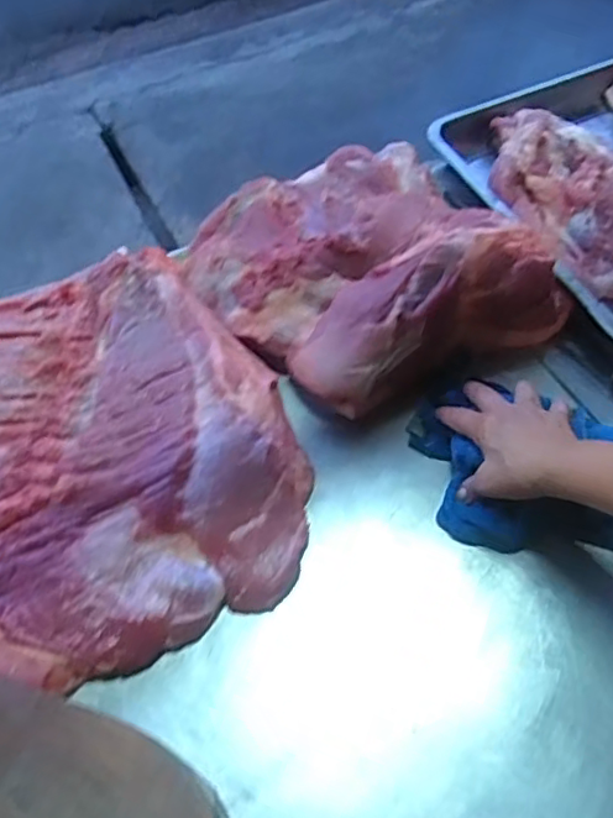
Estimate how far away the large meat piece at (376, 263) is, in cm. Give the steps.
Endpoints: (237, 337), (519, 223)
Real size: about 30.3 cm
Size in the image = sqrt((519 - 237)^2 + (337 - 223)^2) = 304 px
Focal length: about 700 px
Depth = focal length * real size / size in the image = 700 * 30.3 / 304 = 69.8 cm
